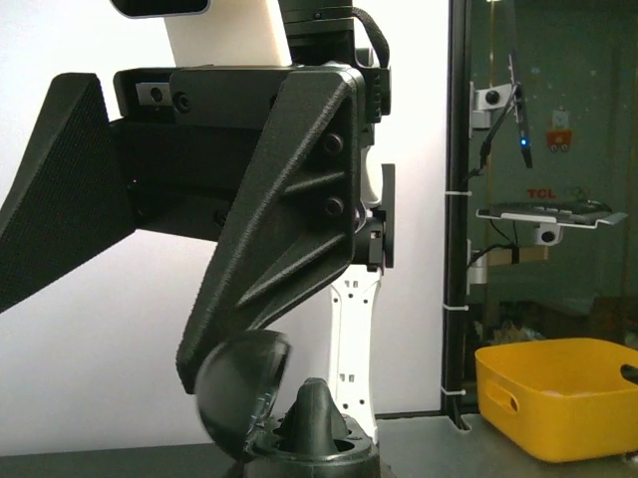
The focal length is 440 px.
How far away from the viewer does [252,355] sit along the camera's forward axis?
3.69 inches

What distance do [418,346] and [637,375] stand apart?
40.7 centimetres

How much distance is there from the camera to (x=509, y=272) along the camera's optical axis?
8.739 ft

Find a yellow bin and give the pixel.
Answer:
[581, 394]

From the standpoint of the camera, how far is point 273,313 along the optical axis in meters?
0.129

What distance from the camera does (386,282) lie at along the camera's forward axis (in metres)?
0.785

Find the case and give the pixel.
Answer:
(312, 448)

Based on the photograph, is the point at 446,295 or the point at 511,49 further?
the point at 446,295

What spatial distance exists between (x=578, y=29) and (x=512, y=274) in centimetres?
145.1

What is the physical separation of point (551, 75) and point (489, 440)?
2.420 meters

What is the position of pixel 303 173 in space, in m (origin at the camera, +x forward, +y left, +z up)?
(0.134, 0.005, 0.020)

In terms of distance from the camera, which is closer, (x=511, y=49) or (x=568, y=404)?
(x=568, y=404)

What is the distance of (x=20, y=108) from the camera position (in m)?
0.674

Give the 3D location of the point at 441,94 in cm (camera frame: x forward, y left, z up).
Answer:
(76.0, -21.2, 25.2)

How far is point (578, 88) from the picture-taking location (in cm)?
251.9

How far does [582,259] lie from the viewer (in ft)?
8.788

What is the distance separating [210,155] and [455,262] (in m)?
0.672

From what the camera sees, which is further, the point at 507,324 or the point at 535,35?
the point at 507,324

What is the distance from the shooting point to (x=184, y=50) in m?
0.162
